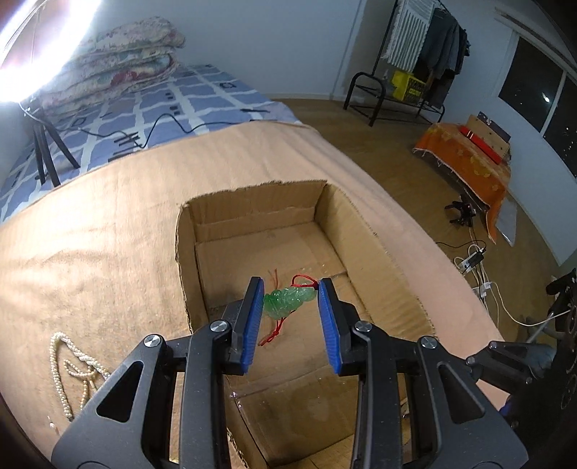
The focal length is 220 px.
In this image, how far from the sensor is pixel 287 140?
0.419 meters

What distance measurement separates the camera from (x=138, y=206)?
253 millimetres

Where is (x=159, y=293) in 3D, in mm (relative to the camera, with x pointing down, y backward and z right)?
(67, -191, -132)

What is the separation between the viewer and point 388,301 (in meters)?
0.192

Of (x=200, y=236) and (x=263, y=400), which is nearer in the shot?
(x=263, y=400)

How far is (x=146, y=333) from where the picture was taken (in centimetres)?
16.2

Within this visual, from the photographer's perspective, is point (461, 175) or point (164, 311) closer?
point (164, 311)

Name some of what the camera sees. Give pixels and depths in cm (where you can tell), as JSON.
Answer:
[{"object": "green jade pendant", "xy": [286, 303], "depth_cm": 12.6}, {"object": "blue patterned sheet", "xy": [173, 105], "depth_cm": 52.2}, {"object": "clothes rack", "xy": [414, 61], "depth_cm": 130.1}, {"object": "open cardboard box", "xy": [364, 231], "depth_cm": 21.6}, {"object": "light tripod", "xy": [45, 152]}, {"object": "tan cloth", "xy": [108, 224], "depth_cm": 22.3}]

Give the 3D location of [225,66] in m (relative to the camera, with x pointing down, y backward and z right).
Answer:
(-1.080, -1.150, -0.422)

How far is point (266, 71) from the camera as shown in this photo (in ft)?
4.369

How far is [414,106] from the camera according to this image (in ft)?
5.573

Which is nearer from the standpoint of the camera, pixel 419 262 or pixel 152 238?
pixel 152 238

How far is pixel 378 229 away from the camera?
0.306m

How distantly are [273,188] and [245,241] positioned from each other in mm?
67

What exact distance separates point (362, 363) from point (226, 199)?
0.189 metres

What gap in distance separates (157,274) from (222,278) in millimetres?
75

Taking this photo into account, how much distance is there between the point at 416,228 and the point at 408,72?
1.947 metres

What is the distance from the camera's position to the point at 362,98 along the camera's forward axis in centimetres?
187.8
